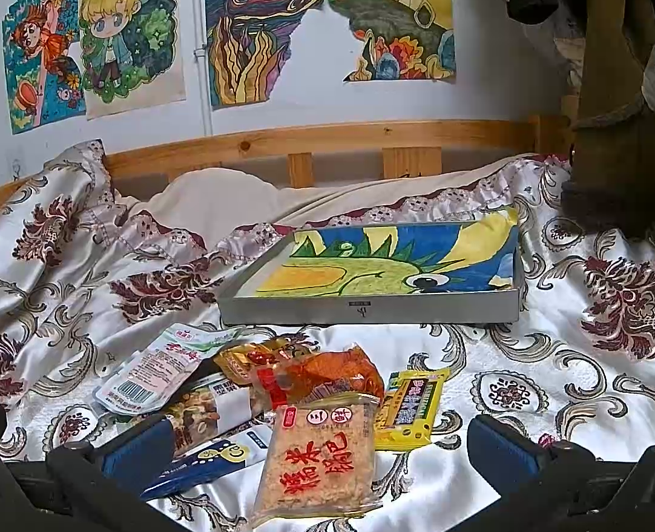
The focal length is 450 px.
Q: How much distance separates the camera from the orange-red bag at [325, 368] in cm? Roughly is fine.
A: 37 cm
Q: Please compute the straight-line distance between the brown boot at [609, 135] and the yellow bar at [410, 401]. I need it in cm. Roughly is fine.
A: 41 cm
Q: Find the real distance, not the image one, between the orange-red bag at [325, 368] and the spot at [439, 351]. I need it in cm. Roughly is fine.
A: 13 cm
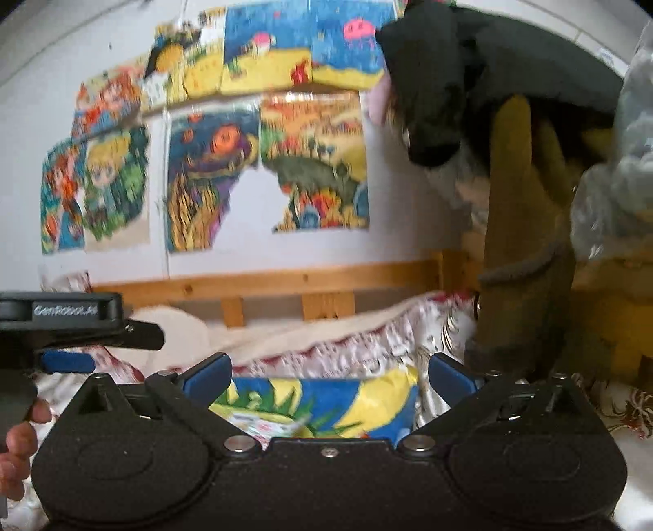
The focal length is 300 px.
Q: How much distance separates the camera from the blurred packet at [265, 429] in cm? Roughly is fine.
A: 37 cm
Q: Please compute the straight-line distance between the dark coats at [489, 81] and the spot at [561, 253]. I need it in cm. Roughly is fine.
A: 23 cm
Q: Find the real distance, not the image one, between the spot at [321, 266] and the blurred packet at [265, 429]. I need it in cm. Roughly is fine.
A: 45 cm
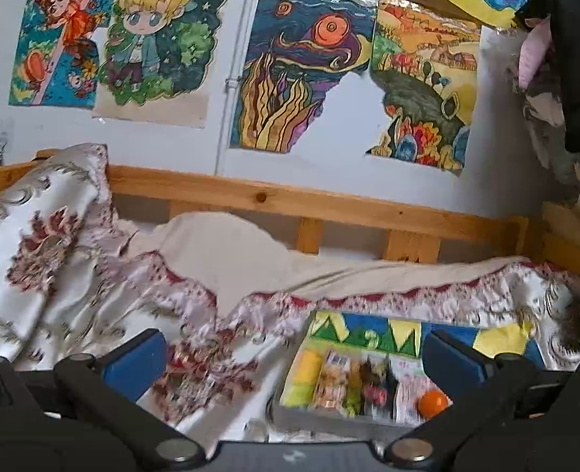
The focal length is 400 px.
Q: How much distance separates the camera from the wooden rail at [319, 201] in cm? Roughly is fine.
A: 79 cm
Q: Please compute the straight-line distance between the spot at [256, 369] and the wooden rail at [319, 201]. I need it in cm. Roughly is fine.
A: 40 cm
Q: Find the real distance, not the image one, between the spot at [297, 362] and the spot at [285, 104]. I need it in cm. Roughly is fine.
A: 52 cm
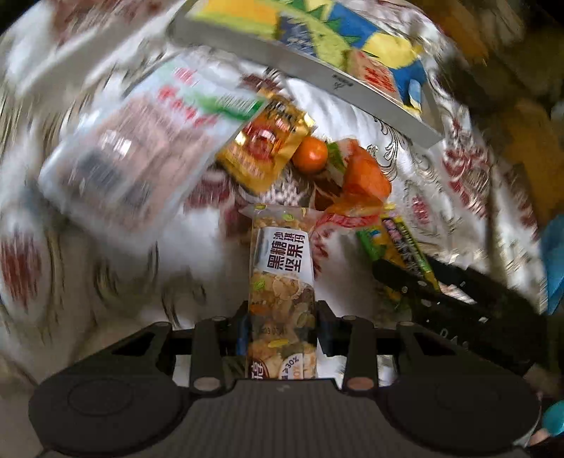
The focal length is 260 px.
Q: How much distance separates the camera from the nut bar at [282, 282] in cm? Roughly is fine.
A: 13 cm
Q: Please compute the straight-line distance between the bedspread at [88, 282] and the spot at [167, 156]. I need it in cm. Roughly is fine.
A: 9 cm
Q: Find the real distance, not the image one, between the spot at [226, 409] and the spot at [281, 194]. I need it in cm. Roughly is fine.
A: 18 cm
